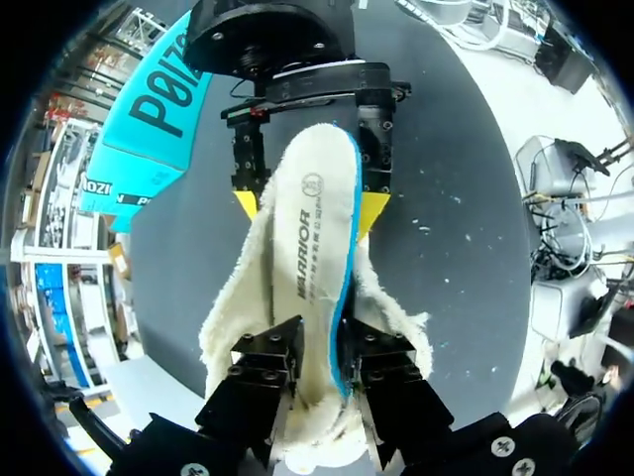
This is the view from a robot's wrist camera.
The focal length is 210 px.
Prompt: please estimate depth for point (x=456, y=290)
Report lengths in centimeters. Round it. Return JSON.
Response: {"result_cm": 14}

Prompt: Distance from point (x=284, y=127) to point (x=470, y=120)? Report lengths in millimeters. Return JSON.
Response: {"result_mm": 189}

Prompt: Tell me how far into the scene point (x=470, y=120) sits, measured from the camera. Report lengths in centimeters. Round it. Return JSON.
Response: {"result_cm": 13}

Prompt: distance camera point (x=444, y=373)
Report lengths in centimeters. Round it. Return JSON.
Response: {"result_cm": 13}

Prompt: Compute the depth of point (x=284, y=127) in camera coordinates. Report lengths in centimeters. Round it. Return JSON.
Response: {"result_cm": 20}

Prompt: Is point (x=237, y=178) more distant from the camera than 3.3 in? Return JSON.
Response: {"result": true}

